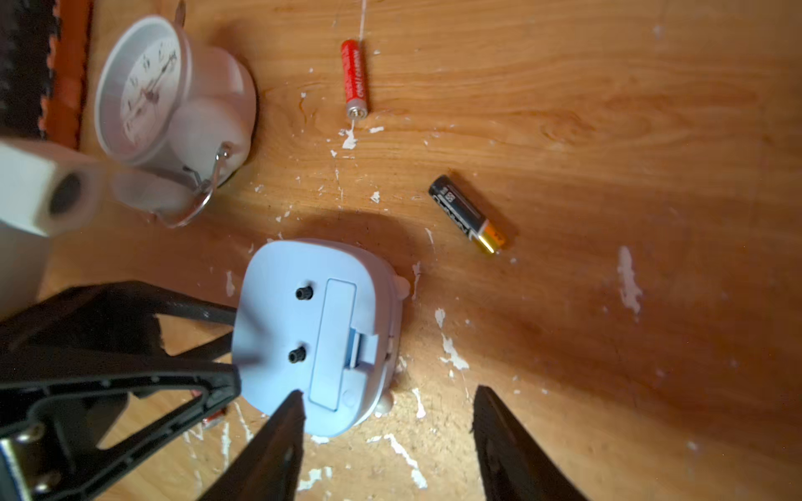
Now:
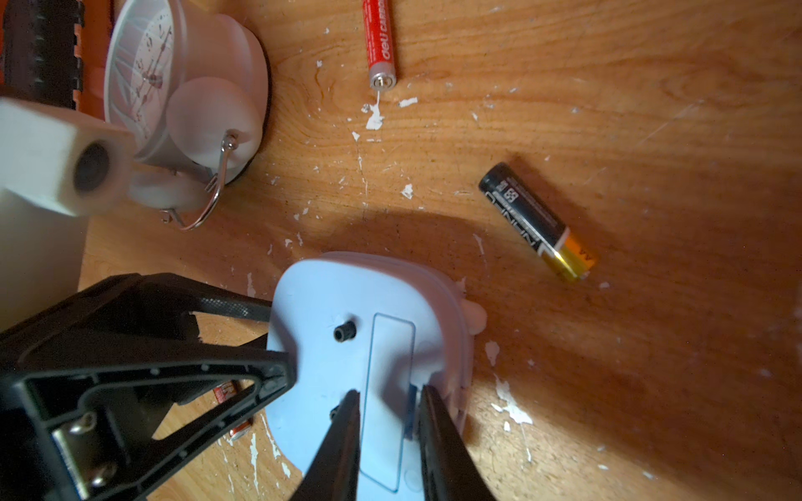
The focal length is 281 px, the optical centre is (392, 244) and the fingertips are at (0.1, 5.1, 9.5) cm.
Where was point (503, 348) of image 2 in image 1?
[447, 313]
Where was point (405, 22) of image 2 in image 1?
[375, 71]
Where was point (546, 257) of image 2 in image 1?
[474, 240]
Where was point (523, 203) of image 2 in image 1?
[458, 202]
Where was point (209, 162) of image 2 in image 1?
[202, 169]
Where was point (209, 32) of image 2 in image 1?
[206, 60]
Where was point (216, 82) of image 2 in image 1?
[213, 102]
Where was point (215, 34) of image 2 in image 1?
[211, 63]
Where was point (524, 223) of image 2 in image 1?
[459, 216]
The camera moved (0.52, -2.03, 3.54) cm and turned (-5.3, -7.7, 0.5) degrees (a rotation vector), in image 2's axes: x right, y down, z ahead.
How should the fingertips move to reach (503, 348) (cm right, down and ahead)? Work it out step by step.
In image 1: (447, 313)
Lens distortion: small
Without the rotation = (447, 313) rotated by (5.3, 7.7, -0.5) degrees = (487, 287)
Shift in y = 287 - 348 = -61 px
Pixels from centre = 287 - 244 = 43 px
Depth = (focal length × move down - pixels from centre × move ahead) / shift = (281 × (-2.03) - 43 × 3.54) / (-61) = (-570.43 - 152.22) / (-61) = -722.65 / (-61) = 11.8 cm
Right of the camera ≈ 4.7 cm
Down from the camera ≈ 4.1 cm
Offset = (right, down, depth) - fingertips = (4.7, 4.1, 11.8) - (0.1, 5.1, 9.5) = (4.6, -1.0, 2.3) cm
If I closed now, would that point be between the fingertips? no
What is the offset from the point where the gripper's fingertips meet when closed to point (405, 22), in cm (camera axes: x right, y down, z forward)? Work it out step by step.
In image 1: (375, 71)
Lens distortion: small, but non-square pixels can throw off triangulation
Depth by eye ≈ 14.7 cm
Right of the camera ≈ 0.7 cm
Down from the camera ≈ -10.8 cm
Offset = (right, down, depth) - fingertips = (0.7, -10.8, 14.7) - (0.1, 5.1, 9.5) = (0.6, -15.9, 5.2) cm
If I closed now, would that point be between the fingertips? no
